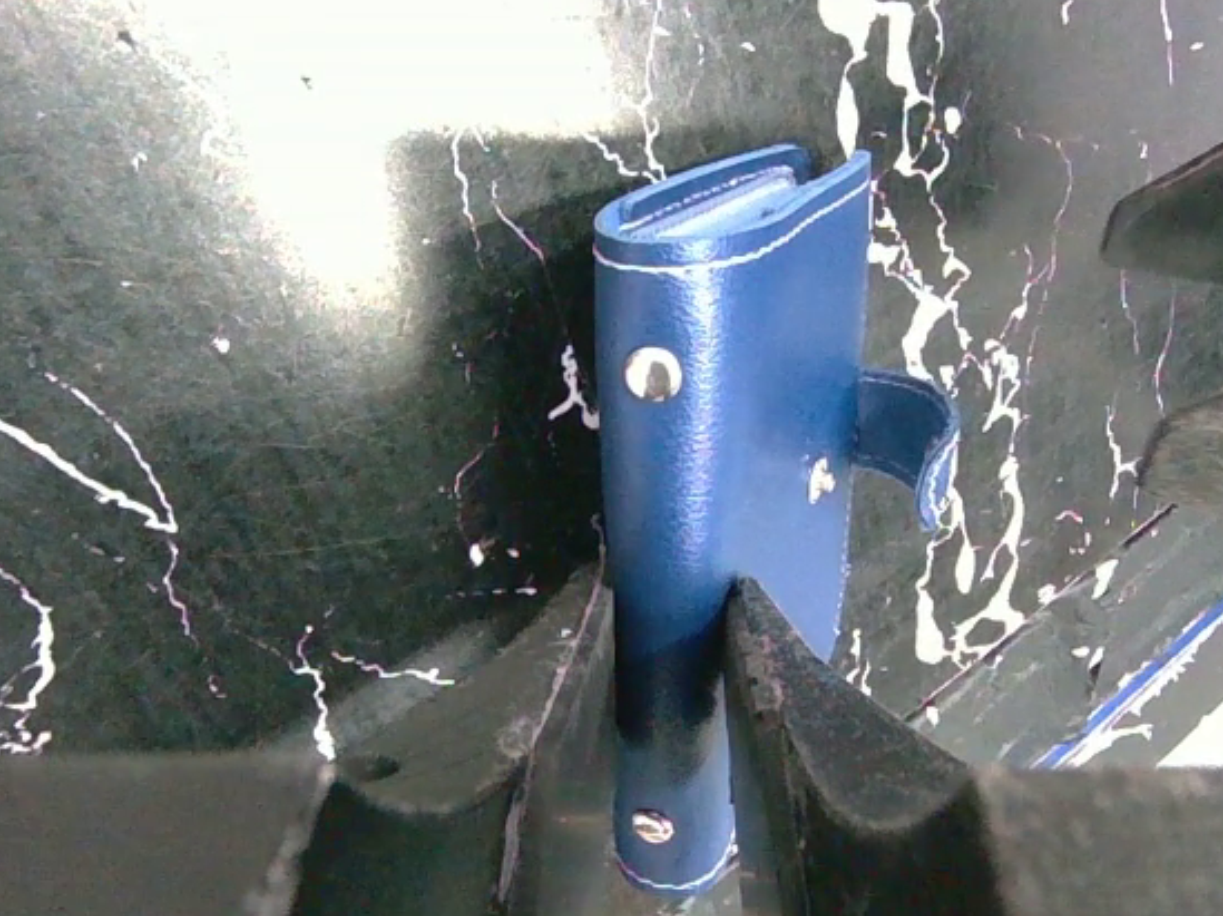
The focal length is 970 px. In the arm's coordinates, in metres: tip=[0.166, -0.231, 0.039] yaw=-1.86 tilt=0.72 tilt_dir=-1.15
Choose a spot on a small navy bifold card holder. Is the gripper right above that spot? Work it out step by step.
Small navy bifold card holder: pixel (749, 411)
Going straight down, the gripper lands at: (583, 518)
Error right in the picture ≈ 0.001 m
Error up in the picture ≈ 0.034 m
Picture right, in the arm's axes = (cos(yaw), sin(yaw)) = (cos(-1.86), sin(-1.86)) = (-0.285, -0.958)
Picture up, in the arm's axes = (-sin(yaw), cos(yaw)) = (0.958, -0.285)
Move = error right × picture right + error up × picture up = 0.001 × (-0.285, -0.958) + 0.034 × (0.958, -0.285) = (0.032, -0.011) m
Goal = tip + move = (0.166, -0.231) + (0.032, -0.011) = (0.198, -0.242) m
Length of the move = √(0.032² + (-0.011)²) = 0.034 m
Lined up (within 0.02 m)? 0.034 ≥ 0.02, so no
